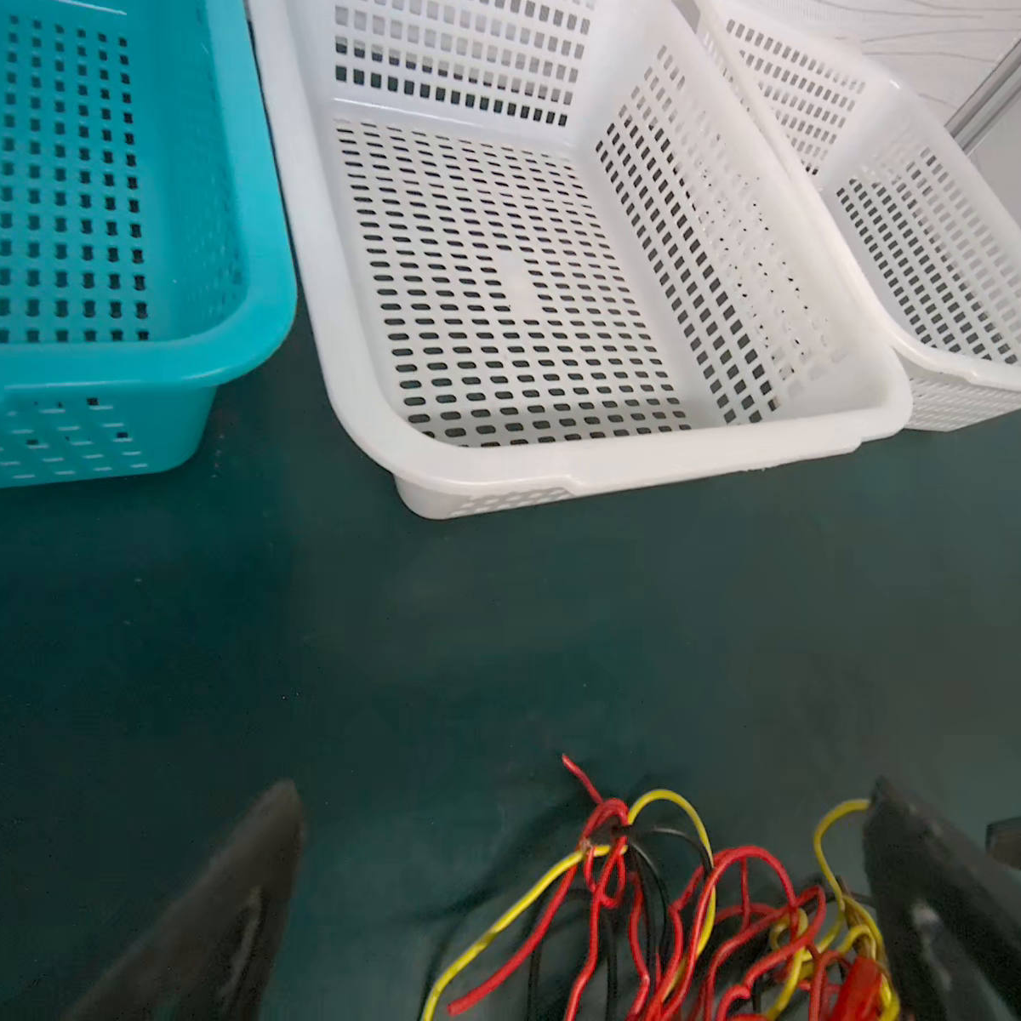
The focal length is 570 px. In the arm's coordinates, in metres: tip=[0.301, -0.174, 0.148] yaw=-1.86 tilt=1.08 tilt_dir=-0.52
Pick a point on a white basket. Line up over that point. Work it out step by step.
White basket: at (564, 274)
Where the gripper would land: (421, 855)
Gap right in the image ≈ 0.050 m
Gap up in the image ≈ 0.303 m
Image right, in the arm's axes = (cos(yaw), sin(yaw)) = (cos(-1.86), sin(-1.86)) = (-0.285, -0.958)
Image up, in the arm's axes = (-sin(yaw), cos(yaw)) = (0.958, -0.285)
Move = gap right × image right + gap up × image up = 0.050 × (-0.285, -0.958) + 0.303 × (0.958, -0.285) = (0.276, -0.134) m
Target = tip + move = (0.301, -0.174) + (0.276, -0.134) = (0.577, -0.308) m
Distance to move = √(0.276² + (-0.134)²) = 0.307 m
Lined up already (within 0.02 m)? 0.307 ≥ 0.02, so no
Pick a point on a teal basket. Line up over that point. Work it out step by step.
Teal basket: at (31, 242)
Where the gripper would land: (421, 855)
Gap right in the image ≈ -0.195 m
Gap up in the image ≈ 0.211 m
Image right, in the arm's axes = (cos(yaw), sin(yaw)) = (cos(-1.86), sin(-1.86)) = (-0.285, -0.958)
Image up, in the arm's axes = (-sin(yaw), cos(yaw)) = (0.958, -0.285)
Move = gap right × image right + gap up × image up = -0.195 × (-0.285, -0.958) + 0.211 × (0.958, -0.285) = (0.258, 0.127) m
Target = tip + move = (0.301, -0.174) + (0.258, 0.127) = (0.559, -0.047) m
Distance to move = √(0.258² + 0.127²) = 0.288 m
Lined up already (within 0.02 m)? 0.288 ≥ 0.02, so no
